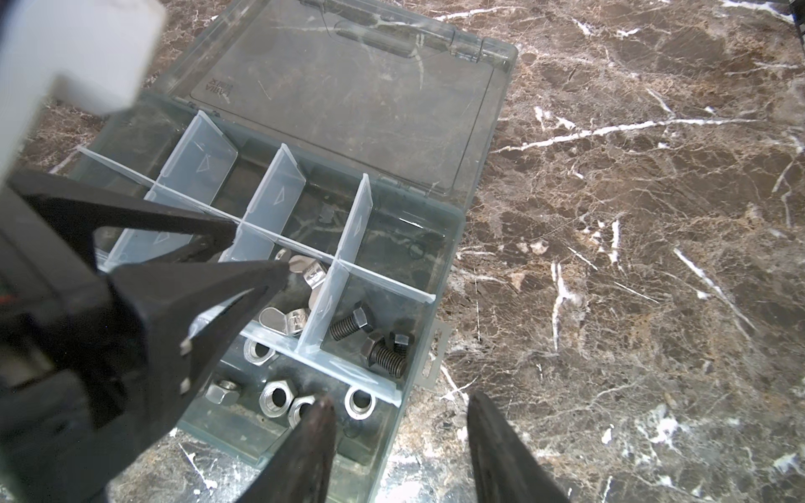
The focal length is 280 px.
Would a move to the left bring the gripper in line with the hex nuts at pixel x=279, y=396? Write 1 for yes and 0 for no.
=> 1
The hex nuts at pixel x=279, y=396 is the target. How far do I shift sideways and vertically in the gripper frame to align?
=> left: 9.4 cm and down: 10.8 cm
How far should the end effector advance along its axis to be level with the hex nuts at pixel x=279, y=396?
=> 8.8 cm
